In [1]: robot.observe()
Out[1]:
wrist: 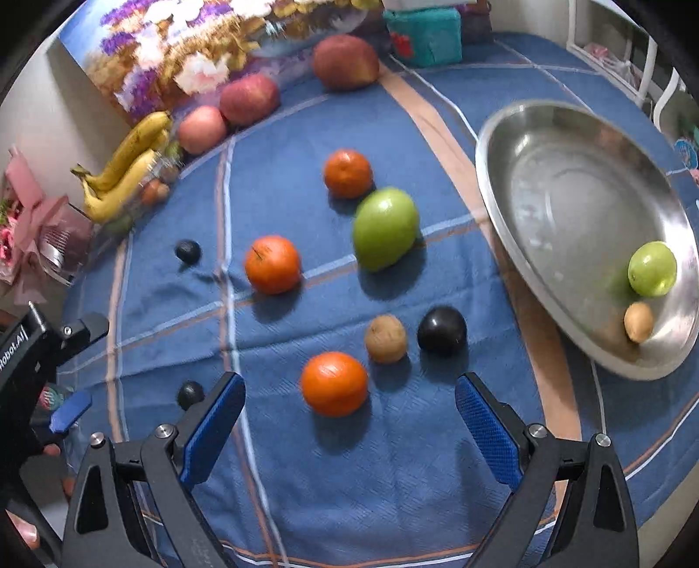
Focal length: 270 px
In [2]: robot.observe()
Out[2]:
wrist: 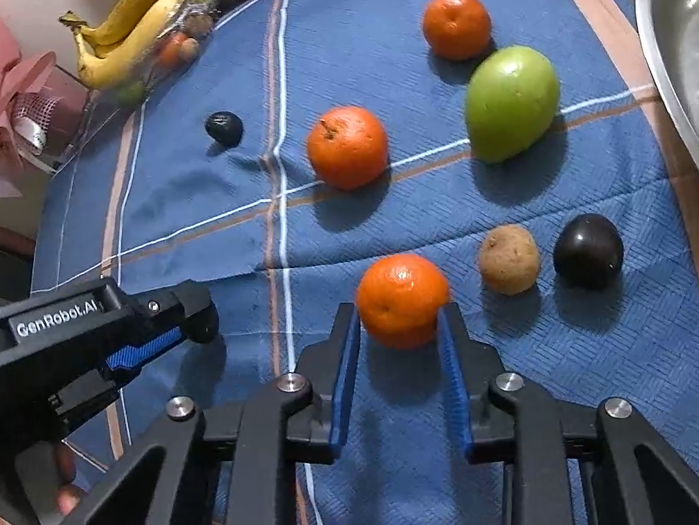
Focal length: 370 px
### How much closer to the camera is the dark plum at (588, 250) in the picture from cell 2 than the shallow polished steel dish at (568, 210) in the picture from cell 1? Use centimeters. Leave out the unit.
2.7

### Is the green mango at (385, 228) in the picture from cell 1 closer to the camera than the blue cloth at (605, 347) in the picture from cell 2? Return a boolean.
False

